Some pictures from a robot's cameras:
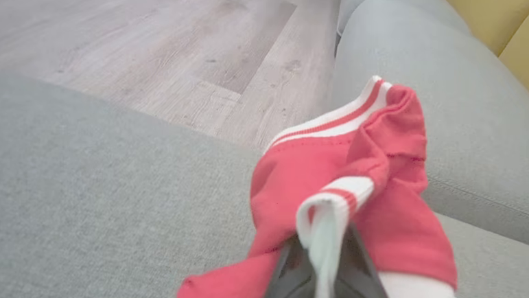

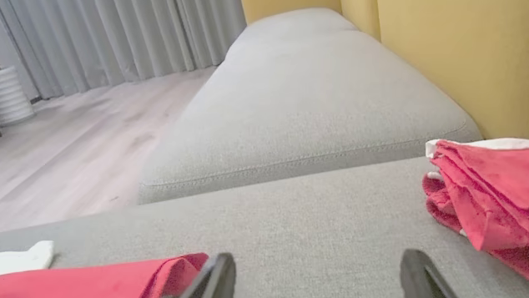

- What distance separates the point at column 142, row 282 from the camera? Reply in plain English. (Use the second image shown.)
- The point at column 142, row 282 sits about 25.8 centimeters away.
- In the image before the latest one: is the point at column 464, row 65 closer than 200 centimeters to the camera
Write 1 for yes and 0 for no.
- 1
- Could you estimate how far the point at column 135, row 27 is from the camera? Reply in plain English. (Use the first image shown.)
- Somewhere near 130.4 centimeters.
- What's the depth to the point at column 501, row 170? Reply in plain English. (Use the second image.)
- 27.4 centimeters, roughly.
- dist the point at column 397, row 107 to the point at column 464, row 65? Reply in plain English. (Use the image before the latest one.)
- approx 85.6 centimeters
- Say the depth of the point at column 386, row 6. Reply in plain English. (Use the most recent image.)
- 136.7 centimeters.
